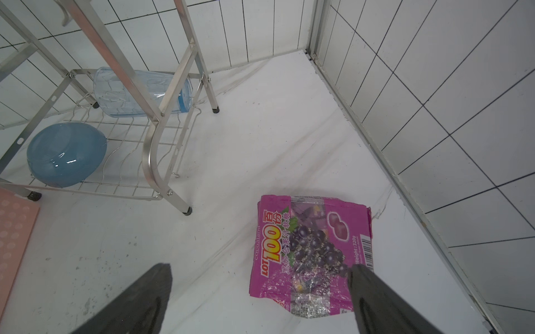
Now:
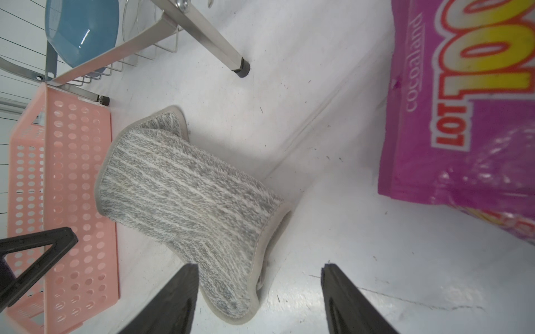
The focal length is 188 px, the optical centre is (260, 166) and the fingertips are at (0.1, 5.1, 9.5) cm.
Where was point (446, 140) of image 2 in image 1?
[264, 273]
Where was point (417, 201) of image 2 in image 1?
[257, 296]
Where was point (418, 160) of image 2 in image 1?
[257, 278]
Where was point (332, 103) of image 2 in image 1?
[233, 242]
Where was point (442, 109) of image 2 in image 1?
[263, 261]
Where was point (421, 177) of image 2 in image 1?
[258, 286]
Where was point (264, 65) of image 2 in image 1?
[200, 212]
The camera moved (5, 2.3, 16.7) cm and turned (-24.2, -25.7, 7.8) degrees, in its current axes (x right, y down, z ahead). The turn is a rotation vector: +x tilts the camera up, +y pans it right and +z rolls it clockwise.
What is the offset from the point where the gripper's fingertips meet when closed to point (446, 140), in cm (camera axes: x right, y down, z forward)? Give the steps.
In image 1: (264, 273)
Lens distortion: small
With the camera's turn undone = (264, 273) rotated by (24.2, 25.7, -7.8) degrees = (359, 183)
Disparity in x = 359 - 446 = -87 px
Pixels from centre = 359 - 260 = 99 px
Depth = (focal length * move right - pixels from centre * move ahead) / disparity = (188 * 5 - 99 * 16.7) / (-87) = (940 - 1653.3) / (-87) = -713.3 / (-87) = 8.2 cm
Right of the camera = (x - centre x) * depth / focal length = (446 - 260) * 8.2 / 188 = 8.1 cm
Down from the camera = (y - centre y) * depth / focal length = (140 - 166) * 8.2 / 188 = -1.1 cm
Offset = (right, down, depth) - fingertips = (8.1, -1.1, 8.2) - (0.1, 5.1, 9.5) = (8.0, -6.2, -1.3) cm
Between the fingers? no
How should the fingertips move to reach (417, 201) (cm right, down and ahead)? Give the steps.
In image 1: (257, 296)
Lens distortion: small
With the camera's turn undone = (257, 296) rotated by (24.2, 25.7, -7.8) degrees = (352, 201)
Disparity in x = 352 - 417 = -65 px
Pixels from centre = 352 - 260 = 92 px
Depth = (focal length * move right - pixels from centre * move ahead) / disparity = (188 * 5 - 92 * 16.7) / (-65) = (940 - 1536.4) / (-65) = -596.4 / (-65) = 9.2 cm
Right of the camera = (x - centre x) * depth / focal length = (417 - 260) * 9.2 / 188 = 7.7 cm
Down from the camera = (y - centre y) * depth / focal length = (201 - 166) * 9.2 / 188 = 1.7 cm
Offset = (right, down, depth) - fingertips = (7.7, 1.7, 9.2) - (0.1, 5.1, 9.5) = (7.6, -3.4, -0.3) cm
Between the fingers? no
